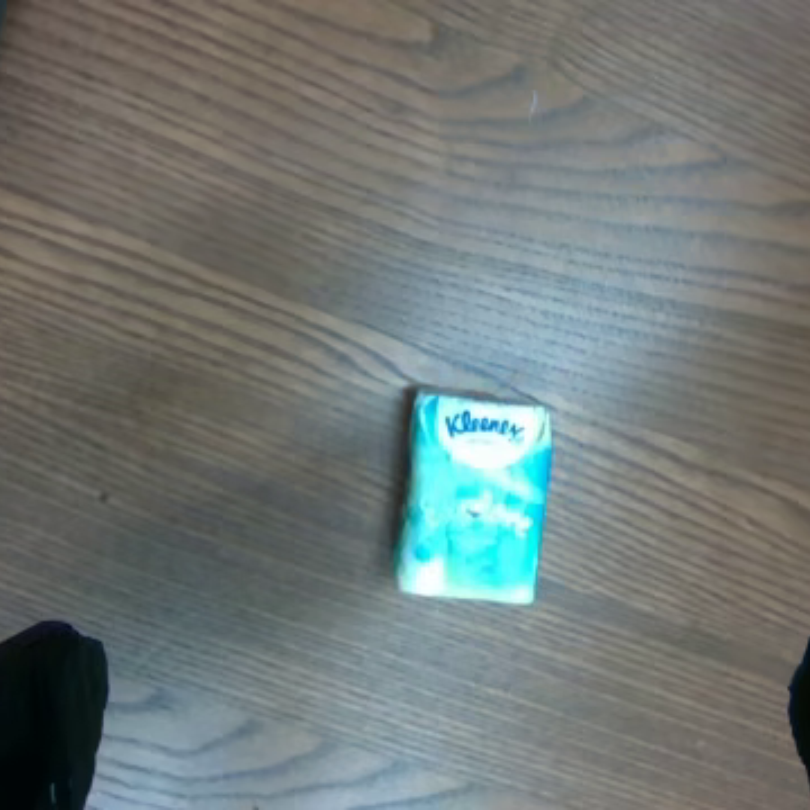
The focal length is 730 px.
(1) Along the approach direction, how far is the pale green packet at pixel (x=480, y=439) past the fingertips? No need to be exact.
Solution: 0.16 m
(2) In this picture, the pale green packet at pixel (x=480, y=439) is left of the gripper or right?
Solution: right
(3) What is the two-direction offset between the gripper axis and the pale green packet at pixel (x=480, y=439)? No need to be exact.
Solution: right 0.01 m, then down 0.06 m
